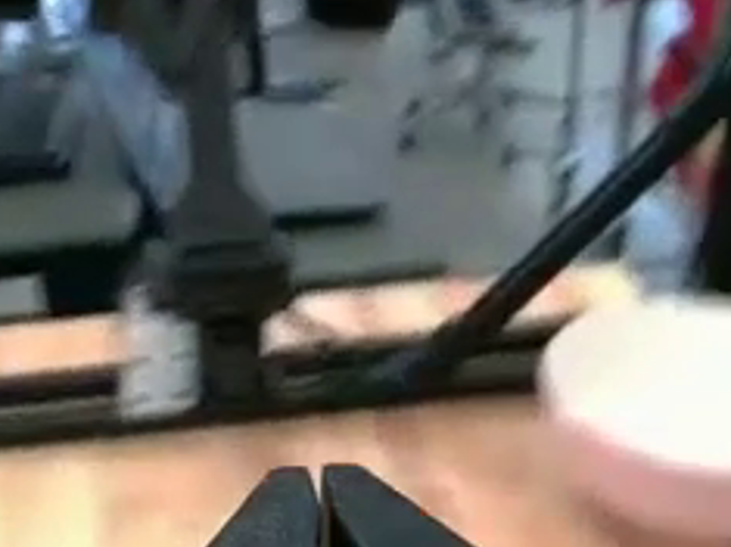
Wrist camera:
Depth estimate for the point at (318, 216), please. 1.140 m
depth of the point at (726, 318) 0.689 m
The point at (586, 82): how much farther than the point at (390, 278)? 2.384 m
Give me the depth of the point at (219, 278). 0.666 m
